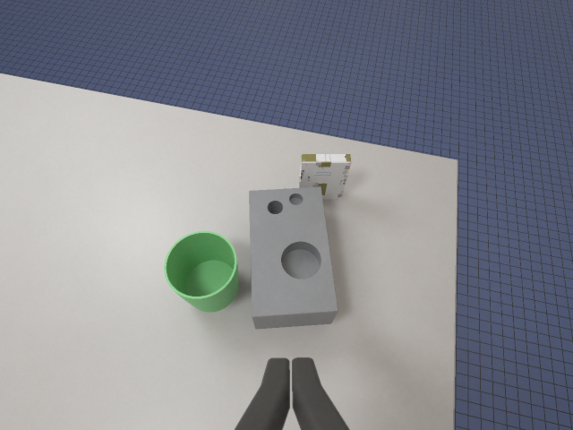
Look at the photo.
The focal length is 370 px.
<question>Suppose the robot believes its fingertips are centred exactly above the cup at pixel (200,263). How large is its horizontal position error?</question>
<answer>12.7 cm</answer>
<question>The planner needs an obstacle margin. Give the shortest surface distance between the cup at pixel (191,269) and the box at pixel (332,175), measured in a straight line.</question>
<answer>10.7 cm</answer>
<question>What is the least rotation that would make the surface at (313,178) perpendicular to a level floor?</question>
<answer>0°</answer>
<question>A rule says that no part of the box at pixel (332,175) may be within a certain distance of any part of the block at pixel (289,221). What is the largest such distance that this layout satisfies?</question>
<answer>1.4 cm</answer>
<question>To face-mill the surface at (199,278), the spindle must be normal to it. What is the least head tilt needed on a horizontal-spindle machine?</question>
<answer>90°</answer>
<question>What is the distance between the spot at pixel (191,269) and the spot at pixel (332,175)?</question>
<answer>17.7 cm</answer>
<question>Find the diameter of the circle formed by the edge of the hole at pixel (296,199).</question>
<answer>1.4 cm</answer>
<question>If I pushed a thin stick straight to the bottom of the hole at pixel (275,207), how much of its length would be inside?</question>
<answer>2.5 cm</answer>
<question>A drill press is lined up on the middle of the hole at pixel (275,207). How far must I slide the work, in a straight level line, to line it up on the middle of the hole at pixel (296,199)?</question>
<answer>2.3 cm</answer>
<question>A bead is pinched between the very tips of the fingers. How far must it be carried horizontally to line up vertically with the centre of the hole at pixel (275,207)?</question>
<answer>16.8 cm</answer>
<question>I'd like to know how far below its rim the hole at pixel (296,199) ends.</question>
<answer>0.9 cm</answer>
